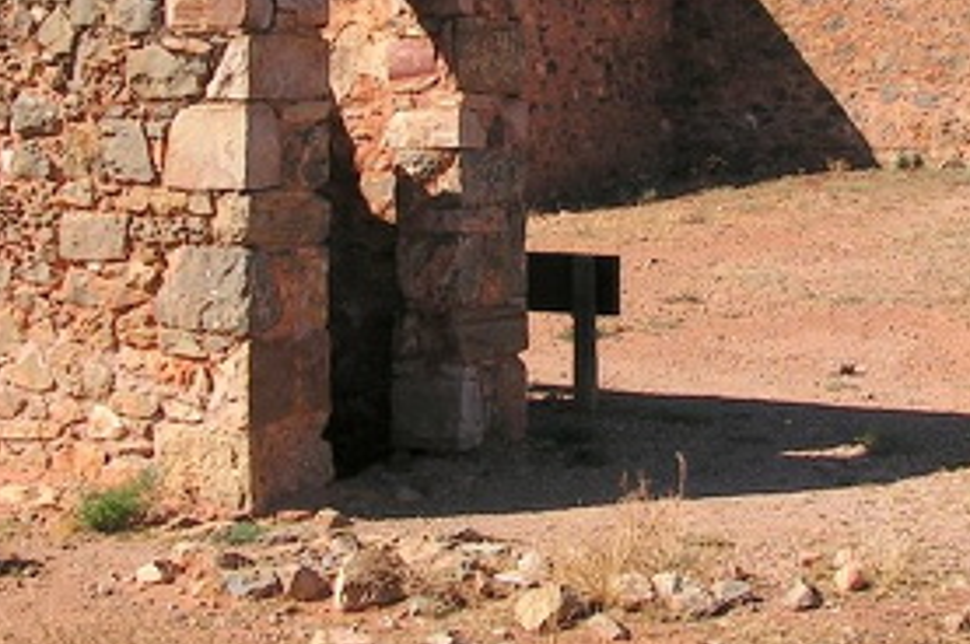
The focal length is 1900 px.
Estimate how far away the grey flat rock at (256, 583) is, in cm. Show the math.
Edges: (223, 587), (281, 582)
Actual span ≈ 20.1 cm
Span in pixels = √((281 − 223)² + (587 − 582)²) = 58 px
Depth = focal length × actual span / span in pixels = 1900 × 20.1 / 58 = 658.4 cm
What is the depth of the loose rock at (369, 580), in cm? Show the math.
Edges: (331, 583), (406, 583)
Actual span ≈ 25.6 cm
Span in pixels = 406 − 331 = 75 px
Depth = focal length × actual span / span in pixels = 1900 × 25.6 / 75 = 648.5 cm
